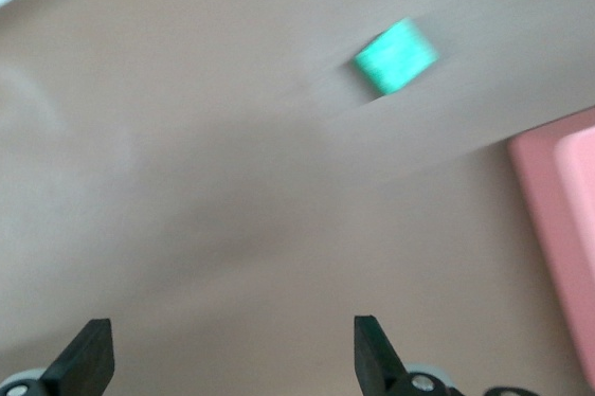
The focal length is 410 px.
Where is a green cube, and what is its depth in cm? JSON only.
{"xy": [400, 54], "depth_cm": 37.5}
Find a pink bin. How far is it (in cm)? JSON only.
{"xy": [553, 155], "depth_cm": 34.7}
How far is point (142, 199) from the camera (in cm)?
47.3
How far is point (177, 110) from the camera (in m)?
0.452
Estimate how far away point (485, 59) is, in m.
0.410
